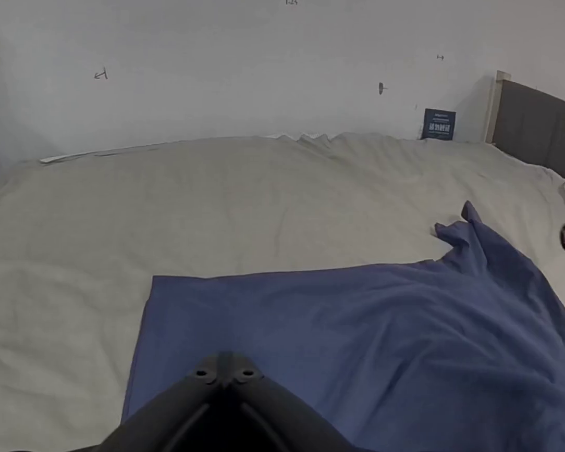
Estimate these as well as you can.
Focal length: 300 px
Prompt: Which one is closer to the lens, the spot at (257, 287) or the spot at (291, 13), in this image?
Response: the spot at (257, 287)

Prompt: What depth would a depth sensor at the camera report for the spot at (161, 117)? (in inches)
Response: 35.3 in

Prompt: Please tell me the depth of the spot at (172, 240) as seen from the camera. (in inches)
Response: 17.6 in

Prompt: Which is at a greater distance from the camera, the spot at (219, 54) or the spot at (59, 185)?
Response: the spot at (219, 54)

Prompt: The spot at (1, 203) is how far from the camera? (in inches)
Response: 20.0 in

